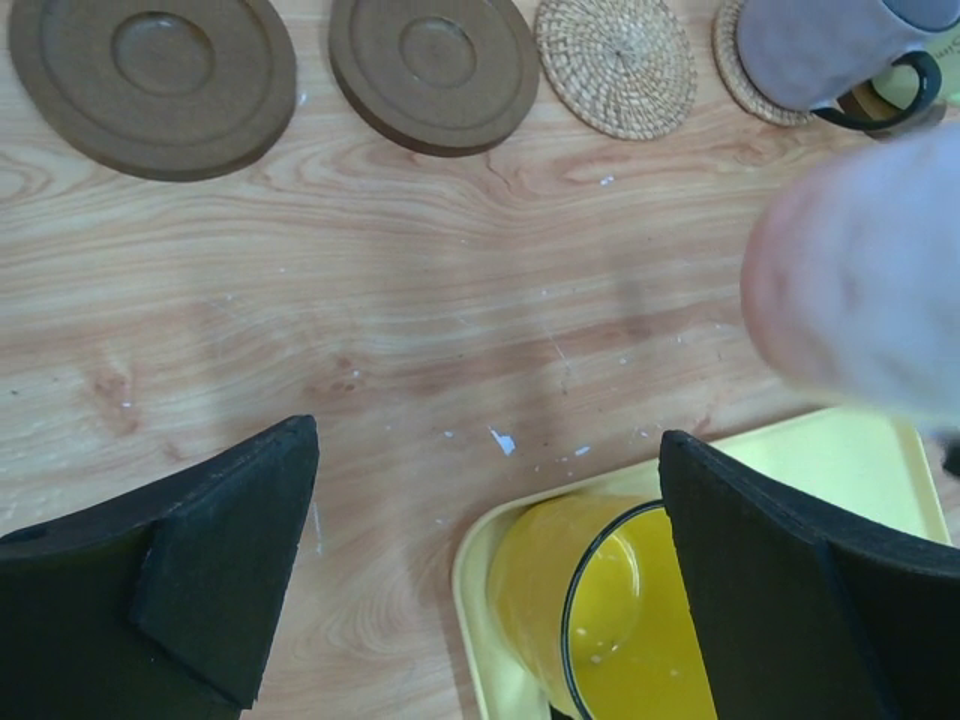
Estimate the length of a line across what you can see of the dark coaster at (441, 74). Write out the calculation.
Actual span ≈ 10.6 cm
Opposite edges: (336, 78), (537, 78)
Span in the image = 537 - 336 = 201 px
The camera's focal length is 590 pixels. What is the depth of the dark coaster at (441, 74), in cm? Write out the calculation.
Depth = focal length · actual span / span in the image = 590 · 10.6 / 201 = 31.1 cm
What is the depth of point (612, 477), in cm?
28.8
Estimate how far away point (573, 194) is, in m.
0.320
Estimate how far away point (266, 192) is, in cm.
26.5
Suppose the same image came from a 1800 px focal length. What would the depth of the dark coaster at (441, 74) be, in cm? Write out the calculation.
Depth = focal length · actual span / span in the image = 1800 · 10.6 / 201 = 94.9 cm
